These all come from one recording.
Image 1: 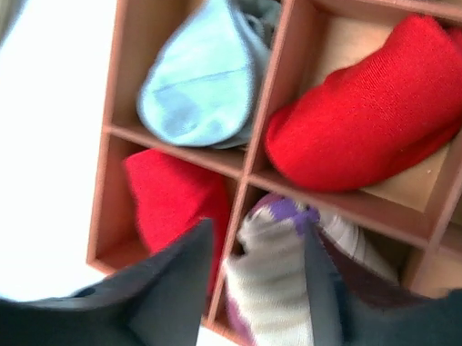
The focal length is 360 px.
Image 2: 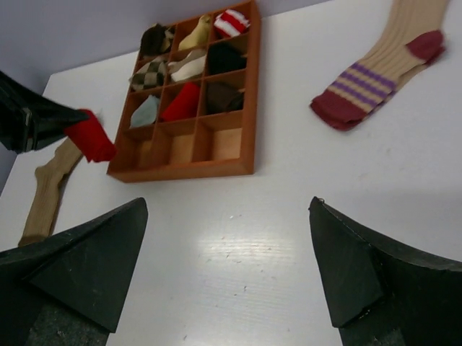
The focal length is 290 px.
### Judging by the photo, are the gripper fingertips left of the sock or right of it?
right

